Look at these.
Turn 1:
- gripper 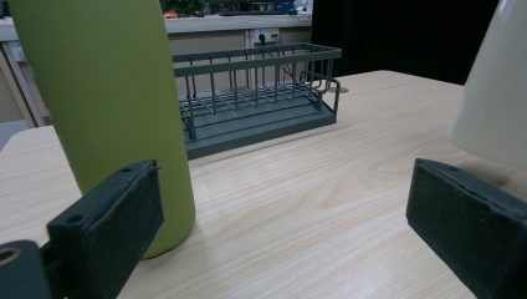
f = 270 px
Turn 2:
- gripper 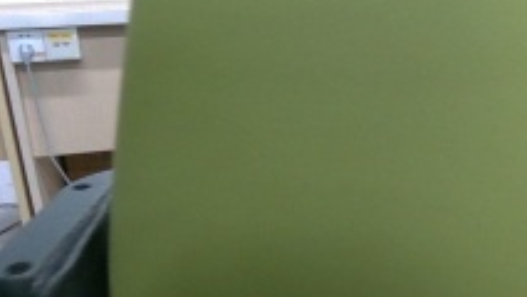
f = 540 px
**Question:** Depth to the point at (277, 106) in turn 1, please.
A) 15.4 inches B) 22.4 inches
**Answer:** A

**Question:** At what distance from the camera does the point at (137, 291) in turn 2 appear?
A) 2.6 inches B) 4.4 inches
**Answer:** A

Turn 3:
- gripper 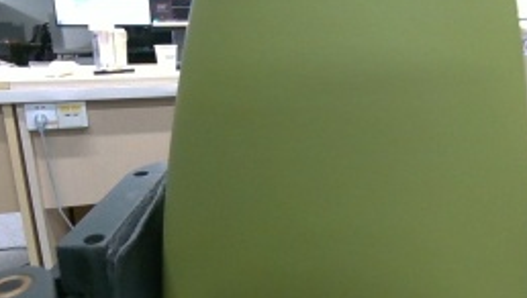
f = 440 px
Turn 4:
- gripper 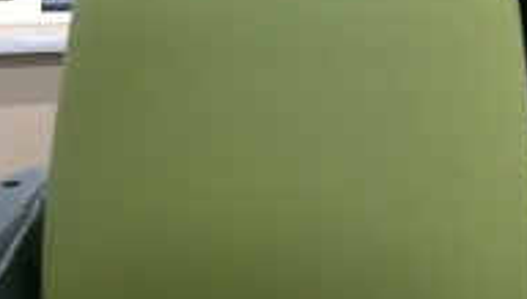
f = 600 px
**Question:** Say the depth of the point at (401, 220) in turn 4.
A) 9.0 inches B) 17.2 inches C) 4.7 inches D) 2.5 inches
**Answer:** D

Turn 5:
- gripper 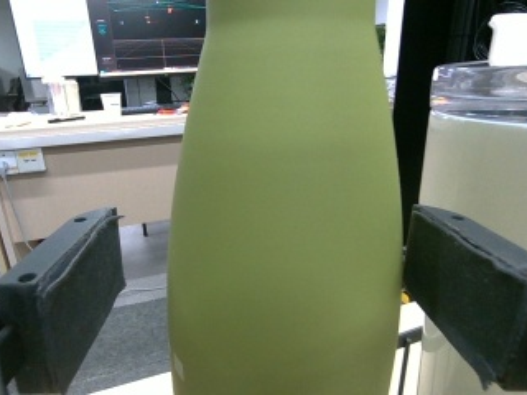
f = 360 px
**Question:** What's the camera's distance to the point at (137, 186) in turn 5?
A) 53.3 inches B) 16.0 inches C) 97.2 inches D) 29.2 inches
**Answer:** A

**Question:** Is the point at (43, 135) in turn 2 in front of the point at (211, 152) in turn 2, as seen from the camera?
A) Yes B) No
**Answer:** B

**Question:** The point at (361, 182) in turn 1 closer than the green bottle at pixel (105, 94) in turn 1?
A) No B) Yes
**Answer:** A

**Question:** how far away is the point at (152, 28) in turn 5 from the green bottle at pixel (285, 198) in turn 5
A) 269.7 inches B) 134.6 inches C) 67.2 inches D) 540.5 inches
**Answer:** C

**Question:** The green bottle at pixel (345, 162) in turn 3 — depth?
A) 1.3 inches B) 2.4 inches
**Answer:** B

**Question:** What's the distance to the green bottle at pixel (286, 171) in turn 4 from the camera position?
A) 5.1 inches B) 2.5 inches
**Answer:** B

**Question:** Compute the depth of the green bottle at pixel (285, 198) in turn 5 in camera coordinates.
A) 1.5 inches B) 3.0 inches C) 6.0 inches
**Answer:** B

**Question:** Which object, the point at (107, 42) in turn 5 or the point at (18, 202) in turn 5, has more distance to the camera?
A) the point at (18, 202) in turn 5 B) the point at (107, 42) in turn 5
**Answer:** B

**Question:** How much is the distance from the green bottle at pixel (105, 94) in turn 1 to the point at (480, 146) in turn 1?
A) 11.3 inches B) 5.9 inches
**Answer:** A

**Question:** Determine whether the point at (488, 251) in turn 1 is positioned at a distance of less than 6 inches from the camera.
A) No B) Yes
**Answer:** B

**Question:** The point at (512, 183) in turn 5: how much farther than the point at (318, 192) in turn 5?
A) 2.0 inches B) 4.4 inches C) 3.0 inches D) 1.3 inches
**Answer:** A

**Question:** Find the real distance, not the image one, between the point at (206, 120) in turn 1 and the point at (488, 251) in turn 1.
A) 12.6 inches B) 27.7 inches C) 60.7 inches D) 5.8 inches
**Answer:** A

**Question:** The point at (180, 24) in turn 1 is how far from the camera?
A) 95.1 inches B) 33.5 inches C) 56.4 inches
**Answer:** C

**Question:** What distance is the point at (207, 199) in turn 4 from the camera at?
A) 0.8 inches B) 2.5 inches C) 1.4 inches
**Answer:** B

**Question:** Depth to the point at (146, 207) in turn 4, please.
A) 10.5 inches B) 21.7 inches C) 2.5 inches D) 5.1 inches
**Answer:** C

